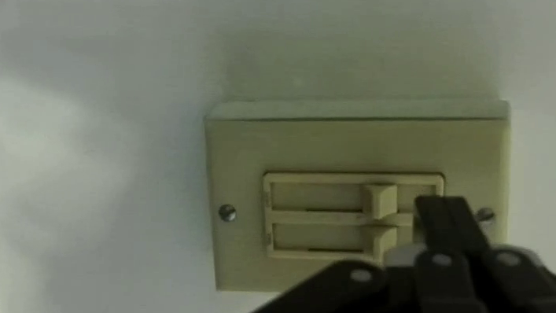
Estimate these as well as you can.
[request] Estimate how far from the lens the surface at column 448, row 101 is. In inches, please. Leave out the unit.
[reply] 9.1
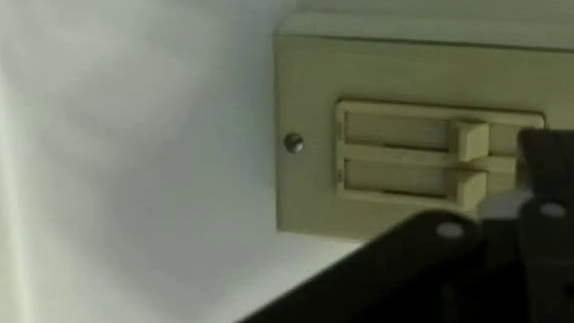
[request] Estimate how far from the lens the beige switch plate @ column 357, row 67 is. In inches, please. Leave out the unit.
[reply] 9.1
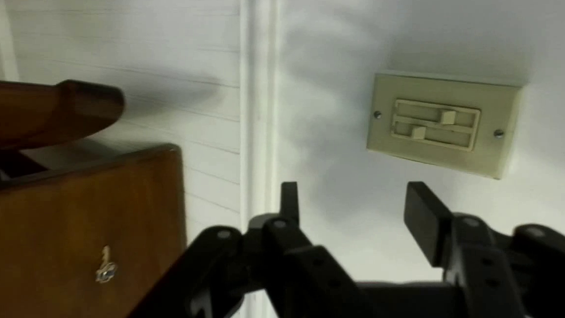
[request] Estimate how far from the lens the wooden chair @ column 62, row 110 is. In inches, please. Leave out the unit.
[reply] 9.4
